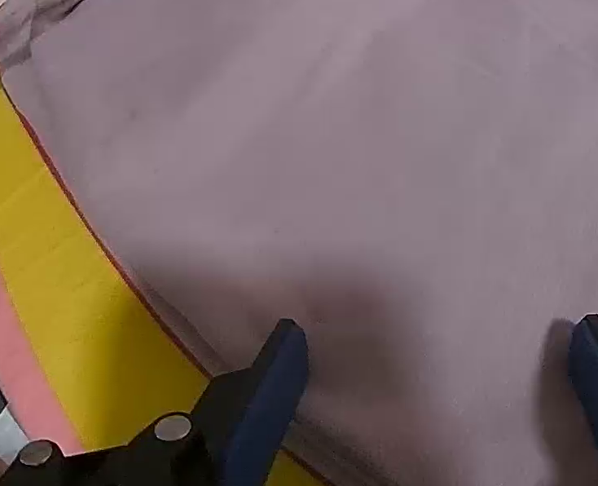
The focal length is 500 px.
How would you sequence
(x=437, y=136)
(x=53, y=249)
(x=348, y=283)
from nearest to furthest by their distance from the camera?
(x=348, y=283), (x=437, y=136), (x=53, y=249)

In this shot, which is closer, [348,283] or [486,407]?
[486,407]

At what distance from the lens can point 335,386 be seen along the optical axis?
12.6cm

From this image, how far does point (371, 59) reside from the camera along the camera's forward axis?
0.20 meters

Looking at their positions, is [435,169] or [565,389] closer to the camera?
[565,389]

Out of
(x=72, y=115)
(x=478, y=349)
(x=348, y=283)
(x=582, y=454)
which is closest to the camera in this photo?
(x=582, y=454)

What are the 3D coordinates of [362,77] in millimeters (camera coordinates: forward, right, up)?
(191, 23, 65)

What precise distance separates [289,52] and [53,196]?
0.418ft

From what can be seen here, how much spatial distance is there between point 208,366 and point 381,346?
0.177 feet

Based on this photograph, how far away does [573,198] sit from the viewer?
133mm

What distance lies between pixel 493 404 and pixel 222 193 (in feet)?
0.37

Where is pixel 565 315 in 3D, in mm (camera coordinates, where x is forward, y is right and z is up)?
(115, 66, -20)

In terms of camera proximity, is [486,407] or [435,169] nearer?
[486,407]

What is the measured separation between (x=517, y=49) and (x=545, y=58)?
0.041 ft

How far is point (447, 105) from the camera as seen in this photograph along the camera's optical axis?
0.559 feet

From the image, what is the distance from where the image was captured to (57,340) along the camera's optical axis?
0.17 m

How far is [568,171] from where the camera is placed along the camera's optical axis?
0.14 metres

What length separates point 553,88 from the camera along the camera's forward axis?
0.16 meters

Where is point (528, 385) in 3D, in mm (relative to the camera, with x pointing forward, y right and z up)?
(109, 53, -35)

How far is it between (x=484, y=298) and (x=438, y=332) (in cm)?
1.5

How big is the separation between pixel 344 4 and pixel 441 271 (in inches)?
5.95

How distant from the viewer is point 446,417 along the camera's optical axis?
0.11m

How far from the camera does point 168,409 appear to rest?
14.5 cm
